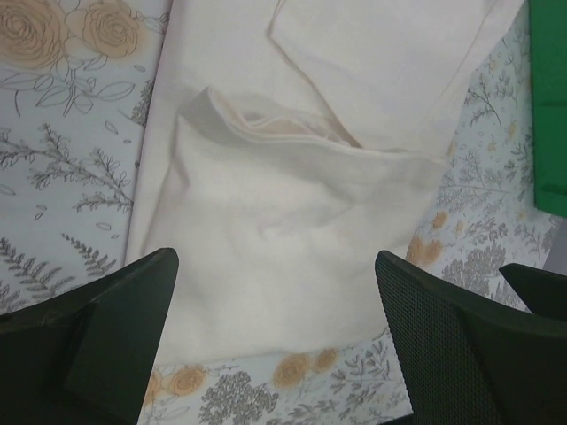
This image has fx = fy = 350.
camera depth of the surface at (x=243, y=347):
0.27 metres
the surface at (x=115, y=115) z distance from camera:
0.20 metres
the surface at (x=159, y=104) distance from lens:
0.21 metres
foreground pick, the surface at (x=166, y=72) vs the surface at (x=413, y=51):
the surface at (x=166, y=72)
camera range to the surface at (x=331, y=197):
0.27 metres
camera depth of the surface at (x=469, y=111):
0.36 metres
the surface at (x=331, y=197) distance from the surface at (x=469, y=111):
0.20 metres
